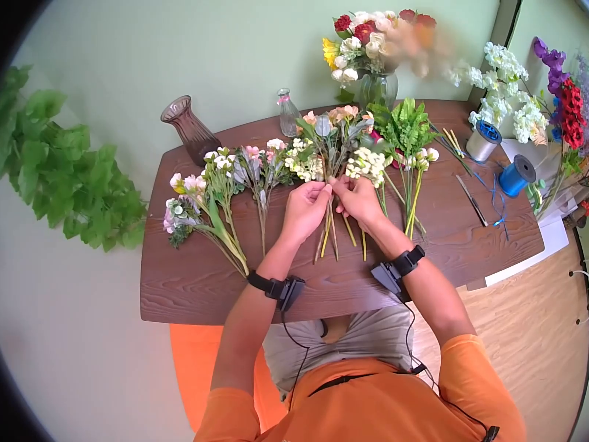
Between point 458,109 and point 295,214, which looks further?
point 458,109

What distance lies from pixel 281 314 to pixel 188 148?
51.5 cm

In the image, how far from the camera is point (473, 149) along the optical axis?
475 millimetres

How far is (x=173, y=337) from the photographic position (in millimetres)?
838

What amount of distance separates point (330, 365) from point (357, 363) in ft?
0.230

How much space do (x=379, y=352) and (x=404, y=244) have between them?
1.163 ft

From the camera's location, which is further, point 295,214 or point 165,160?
point 165,160

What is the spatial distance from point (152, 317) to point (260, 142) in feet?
1.973

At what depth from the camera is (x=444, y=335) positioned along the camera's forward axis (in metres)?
0.292

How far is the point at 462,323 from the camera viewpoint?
27.2cm

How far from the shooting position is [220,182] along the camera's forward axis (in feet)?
1.673

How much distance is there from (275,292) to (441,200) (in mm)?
434

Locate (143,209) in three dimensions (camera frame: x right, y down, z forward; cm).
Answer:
(-54.8, -3.8, 67.7)

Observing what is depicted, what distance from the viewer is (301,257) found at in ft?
1.574

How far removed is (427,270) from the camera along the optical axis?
1.076 ft

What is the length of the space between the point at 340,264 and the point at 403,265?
14.1cm

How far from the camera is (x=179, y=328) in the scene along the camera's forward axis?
849mm

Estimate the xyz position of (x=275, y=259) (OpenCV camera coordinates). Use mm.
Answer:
(-32, 65, 385)

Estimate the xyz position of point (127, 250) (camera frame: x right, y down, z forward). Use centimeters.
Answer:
(-62.1, 10.6, 65.6)

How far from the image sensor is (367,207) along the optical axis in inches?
15.10
